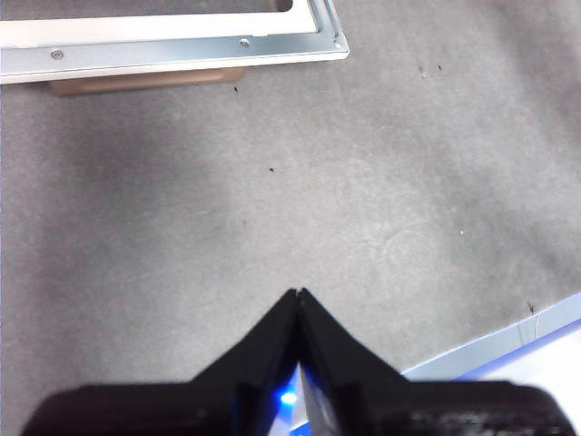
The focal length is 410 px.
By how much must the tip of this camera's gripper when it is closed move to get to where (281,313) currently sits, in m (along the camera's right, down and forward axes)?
(-0.004, -0.001, -0.023)

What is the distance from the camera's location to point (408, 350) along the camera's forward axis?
333 mm

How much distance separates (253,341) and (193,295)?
0.205 metres

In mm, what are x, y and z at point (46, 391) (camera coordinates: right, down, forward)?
(-150, 104, 248)

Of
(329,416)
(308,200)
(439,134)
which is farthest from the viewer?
(439,134)

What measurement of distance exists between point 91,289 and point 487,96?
0.408 meters

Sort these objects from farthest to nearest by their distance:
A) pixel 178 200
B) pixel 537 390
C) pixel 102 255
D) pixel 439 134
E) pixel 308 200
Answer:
1. pixel 439 134
2. pixel 308 200
3. pixel 178 200
4. pixel 102 255
5. pixel 537 390

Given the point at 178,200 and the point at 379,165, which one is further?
the point at 379,165

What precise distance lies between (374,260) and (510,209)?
163 mm

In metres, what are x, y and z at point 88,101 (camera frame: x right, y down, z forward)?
(-0.150, -0.085, 0.298)

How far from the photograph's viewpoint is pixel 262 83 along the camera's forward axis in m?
0.349

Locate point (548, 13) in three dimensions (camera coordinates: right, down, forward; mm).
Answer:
(305, -249, 499)

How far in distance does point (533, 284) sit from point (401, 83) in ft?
0.750

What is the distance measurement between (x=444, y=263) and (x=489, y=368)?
0.095 metres

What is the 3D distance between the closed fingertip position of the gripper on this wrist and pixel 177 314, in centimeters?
17.5

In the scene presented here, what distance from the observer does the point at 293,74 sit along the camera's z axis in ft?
1.182

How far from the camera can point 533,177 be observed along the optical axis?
0.425m

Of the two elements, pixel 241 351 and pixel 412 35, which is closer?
pixel 241 351

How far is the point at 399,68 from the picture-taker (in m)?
0.401

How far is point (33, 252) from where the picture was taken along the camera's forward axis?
26.3cm

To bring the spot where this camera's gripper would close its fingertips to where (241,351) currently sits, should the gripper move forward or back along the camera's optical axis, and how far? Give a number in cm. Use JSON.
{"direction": "back", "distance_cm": 4.2}

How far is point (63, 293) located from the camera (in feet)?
0.864

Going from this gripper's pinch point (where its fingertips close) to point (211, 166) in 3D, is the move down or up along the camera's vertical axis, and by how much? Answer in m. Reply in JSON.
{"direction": "up", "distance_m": 0.067}

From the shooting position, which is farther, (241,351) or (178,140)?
(178,140)

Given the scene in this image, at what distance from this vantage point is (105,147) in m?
0.294

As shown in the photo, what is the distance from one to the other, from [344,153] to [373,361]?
286mm

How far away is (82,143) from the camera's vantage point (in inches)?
11.40
